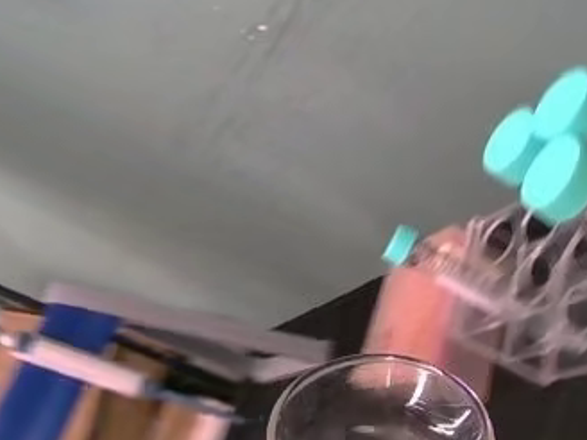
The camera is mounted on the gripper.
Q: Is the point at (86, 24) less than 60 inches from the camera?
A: Yes
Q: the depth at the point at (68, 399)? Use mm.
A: 678 millimeters
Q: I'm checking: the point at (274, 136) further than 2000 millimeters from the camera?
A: No
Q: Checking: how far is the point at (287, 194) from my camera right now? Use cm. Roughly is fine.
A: 119 centimeters
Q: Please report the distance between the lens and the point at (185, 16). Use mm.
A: 873 millimeters
